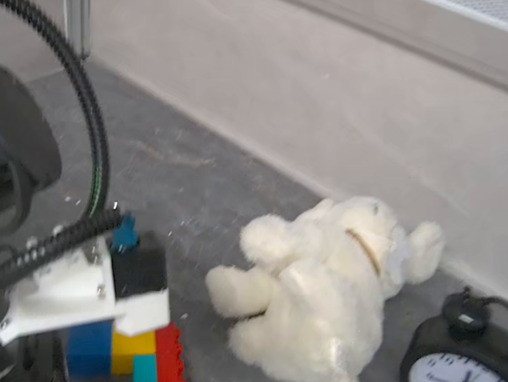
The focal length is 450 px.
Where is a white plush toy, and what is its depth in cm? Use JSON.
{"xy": [337, 260], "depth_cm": 41.2}
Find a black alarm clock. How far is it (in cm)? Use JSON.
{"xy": [472, 373], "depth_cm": 37.1}
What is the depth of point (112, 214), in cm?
21.5
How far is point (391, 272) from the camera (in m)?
0.45
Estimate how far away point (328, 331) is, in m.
0.36
